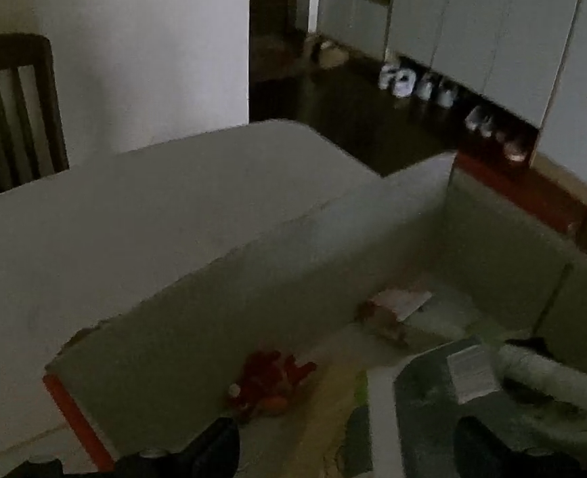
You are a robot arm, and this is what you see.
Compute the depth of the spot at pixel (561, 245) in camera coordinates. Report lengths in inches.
10.8 inches

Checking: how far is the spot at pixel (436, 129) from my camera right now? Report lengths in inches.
86.0 inches

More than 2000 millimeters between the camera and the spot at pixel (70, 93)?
No

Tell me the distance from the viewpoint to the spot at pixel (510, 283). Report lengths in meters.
0.321 meters

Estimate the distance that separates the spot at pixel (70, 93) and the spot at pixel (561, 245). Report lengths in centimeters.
110.5 centimeters

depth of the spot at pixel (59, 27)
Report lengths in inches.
38.1 inches

